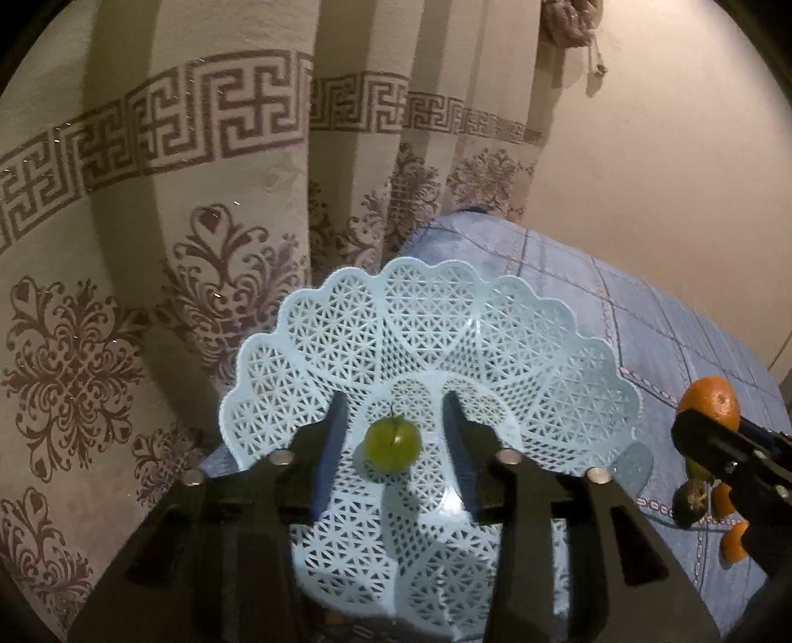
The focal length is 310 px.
Q: What's the grasp width for the small round green tomato at [391, 443]?
Options: 0.017 metres | 0.010 metres | 0.028 metres
A: 0.028 metres
Q: From the camera, how far is the small round green tomato at [391, 443]?
Options: 0.133 metres | 0.388 metres | 0.227 metres | 0.664 metres
A: 0.133 metres
